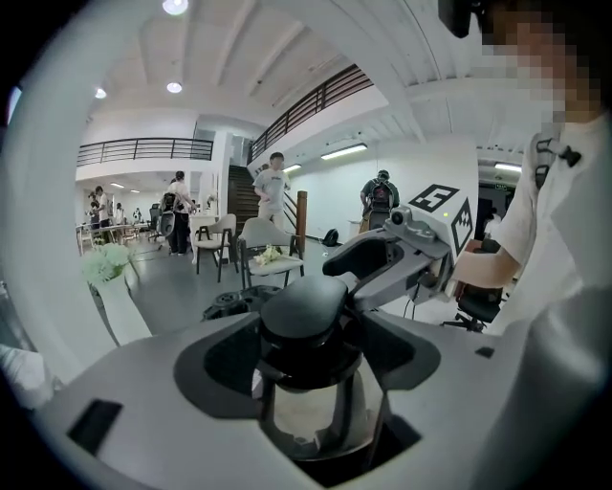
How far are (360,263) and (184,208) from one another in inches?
127.30

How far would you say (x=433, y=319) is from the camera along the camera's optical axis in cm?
135.0

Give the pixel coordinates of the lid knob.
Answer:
(304, 304)

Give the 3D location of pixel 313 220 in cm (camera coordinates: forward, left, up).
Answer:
(451.8, -11.0, 72.2)

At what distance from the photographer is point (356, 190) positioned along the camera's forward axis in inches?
128.80

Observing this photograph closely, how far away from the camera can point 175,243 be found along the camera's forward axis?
2.264m

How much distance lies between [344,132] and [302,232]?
2255 millimetres

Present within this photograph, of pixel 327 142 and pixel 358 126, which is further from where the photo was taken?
pixel 327 142

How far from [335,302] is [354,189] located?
361.9 cm

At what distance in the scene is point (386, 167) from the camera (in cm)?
263.5

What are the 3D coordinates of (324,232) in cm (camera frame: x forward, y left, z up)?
(421.1, -43.8, 33.4)

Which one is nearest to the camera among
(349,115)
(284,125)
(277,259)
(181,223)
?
(277,259)

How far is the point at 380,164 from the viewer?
2735mm

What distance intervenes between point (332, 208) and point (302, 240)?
1.468 meters

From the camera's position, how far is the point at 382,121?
6.337ft

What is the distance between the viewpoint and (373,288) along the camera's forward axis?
0.416ft

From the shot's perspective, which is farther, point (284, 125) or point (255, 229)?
point (284, 125)

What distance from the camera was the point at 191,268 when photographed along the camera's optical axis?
1.810 metres
